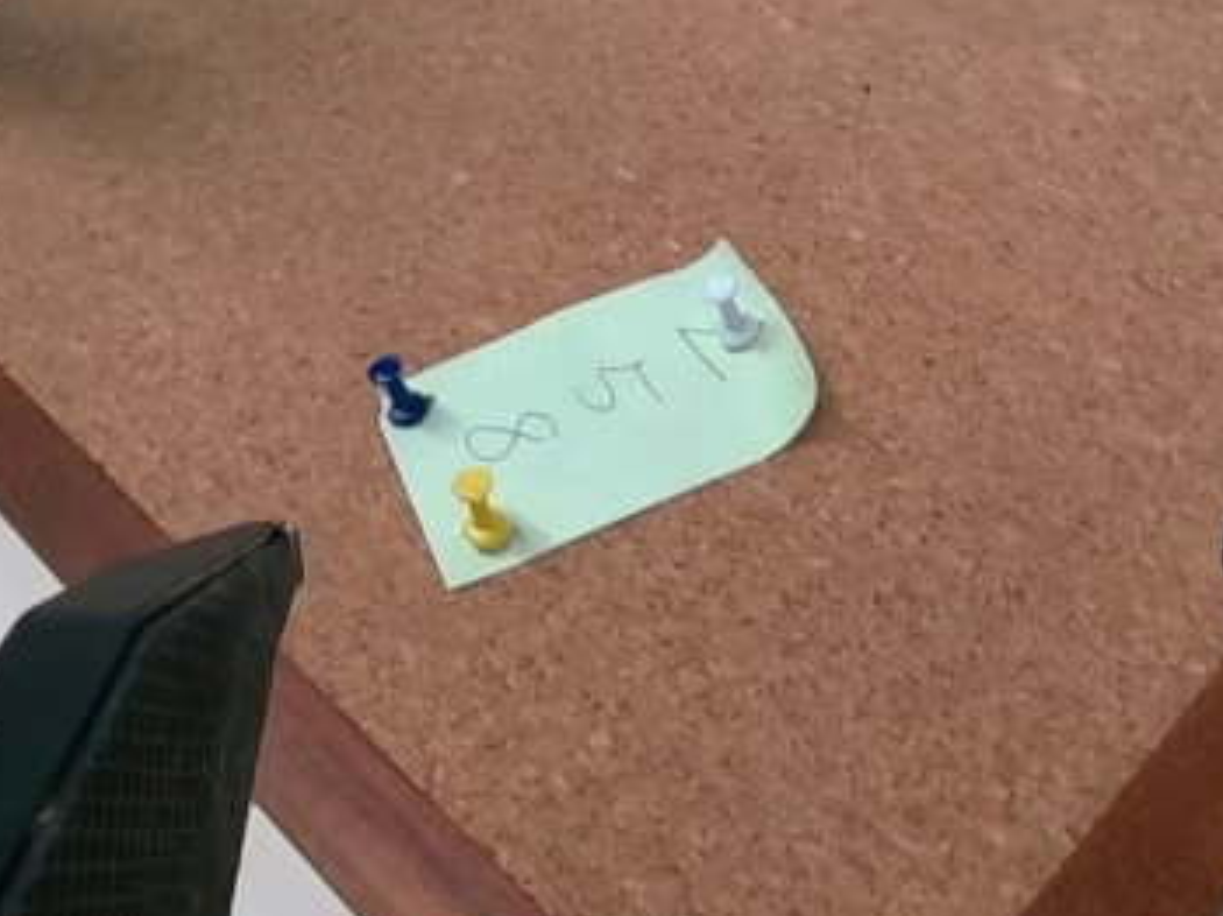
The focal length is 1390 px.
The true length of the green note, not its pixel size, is eight centimetres.
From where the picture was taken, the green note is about twenty-five centimetres away.
